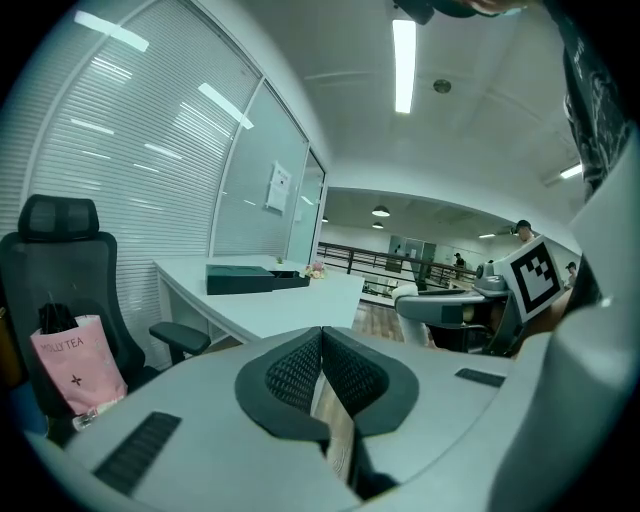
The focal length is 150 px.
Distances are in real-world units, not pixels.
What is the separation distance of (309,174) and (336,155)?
1.169 m

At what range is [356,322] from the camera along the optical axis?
2021 mm

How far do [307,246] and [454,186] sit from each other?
10.376 ft

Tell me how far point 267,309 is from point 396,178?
3.209 meters

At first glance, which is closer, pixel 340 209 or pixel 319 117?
pixel 319 117

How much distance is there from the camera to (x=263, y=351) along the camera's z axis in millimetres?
70

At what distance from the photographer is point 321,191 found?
9.663 ft

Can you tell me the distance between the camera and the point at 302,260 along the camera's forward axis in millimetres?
2742

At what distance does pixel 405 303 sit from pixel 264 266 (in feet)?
3.283

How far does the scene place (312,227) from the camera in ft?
9.455

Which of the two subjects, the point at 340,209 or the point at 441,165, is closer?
the point at 441,165

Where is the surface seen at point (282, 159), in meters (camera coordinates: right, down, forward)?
(-0.420, -1.081, 1.524)

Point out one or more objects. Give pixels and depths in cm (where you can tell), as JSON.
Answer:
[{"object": "white table", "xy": [285, 303], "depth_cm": 51.6}, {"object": "pink bag", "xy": [77, 367]}, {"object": "dark green box", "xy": [243, 279], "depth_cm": 51.0}, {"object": "black office chair", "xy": [61, 271]}]

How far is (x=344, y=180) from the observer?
293.2 cm

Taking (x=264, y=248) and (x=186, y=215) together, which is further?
(x=264, y=248)

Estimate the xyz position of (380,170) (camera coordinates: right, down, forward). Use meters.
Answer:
(1.225, -1.701, 2.699)

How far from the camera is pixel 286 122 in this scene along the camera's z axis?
54.52 inches

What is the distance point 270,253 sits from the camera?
5.572ft
